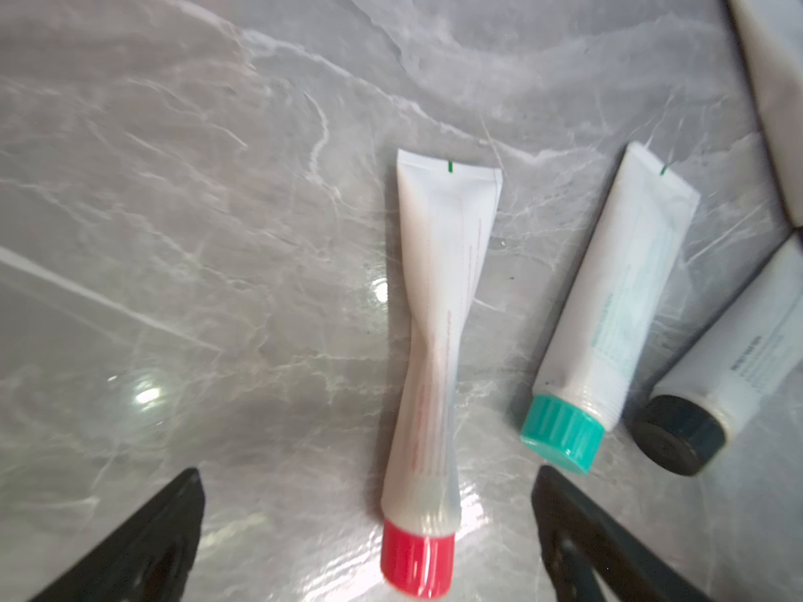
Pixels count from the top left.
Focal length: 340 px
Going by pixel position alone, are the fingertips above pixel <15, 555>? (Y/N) Y.
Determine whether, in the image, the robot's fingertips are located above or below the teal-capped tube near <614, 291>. Below.
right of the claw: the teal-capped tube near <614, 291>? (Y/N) Y.
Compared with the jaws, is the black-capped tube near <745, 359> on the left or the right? right
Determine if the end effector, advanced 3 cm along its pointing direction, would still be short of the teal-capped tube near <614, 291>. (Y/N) Y.
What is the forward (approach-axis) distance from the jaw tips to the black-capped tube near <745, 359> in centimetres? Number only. 6.7
